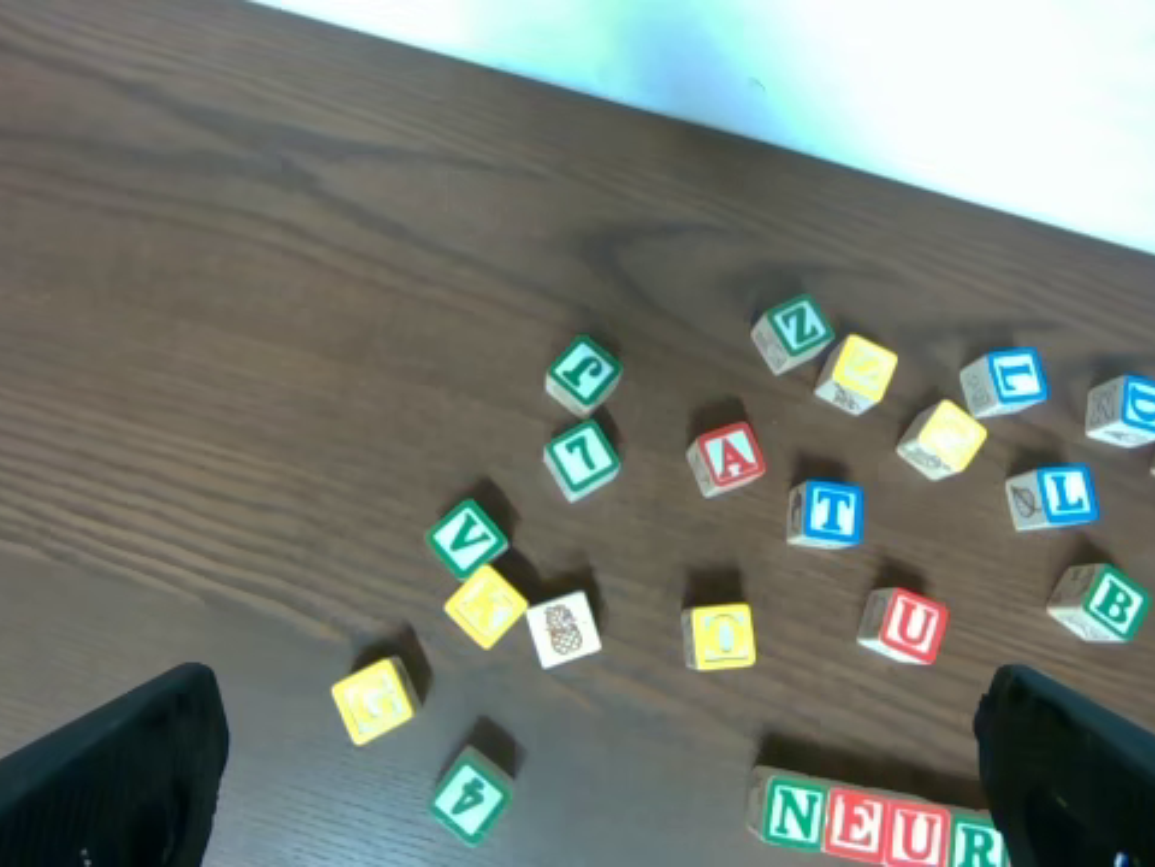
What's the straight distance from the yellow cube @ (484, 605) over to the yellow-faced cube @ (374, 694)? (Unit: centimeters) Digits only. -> 6.5
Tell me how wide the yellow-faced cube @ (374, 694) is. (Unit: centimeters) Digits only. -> 3.4
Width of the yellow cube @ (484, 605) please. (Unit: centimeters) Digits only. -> 3.1
